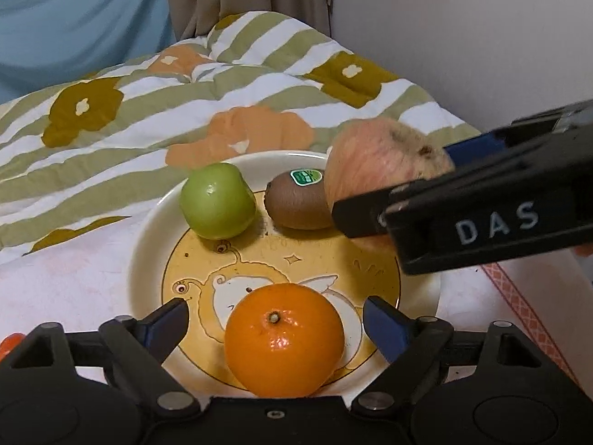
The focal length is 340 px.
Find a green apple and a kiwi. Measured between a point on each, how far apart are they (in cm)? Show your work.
Green apple: at (217, 200), depth ~ 22.0 cm
Kiwi: at (295, 204), depth ~ 22.6 cm
Offset in the image plane ~ 5.2 cm
Depth offset = 22.6 - 22.0 = 0.6 cm
Total distance = sqrt(offset in the image plane**2 + depth offset**2) = sqrt(5.2**2 + 0.6**2) = 5.2 cm
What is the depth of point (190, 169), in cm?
58.9
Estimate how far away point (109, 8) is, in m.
1.01
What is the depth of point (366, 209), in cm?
13.1
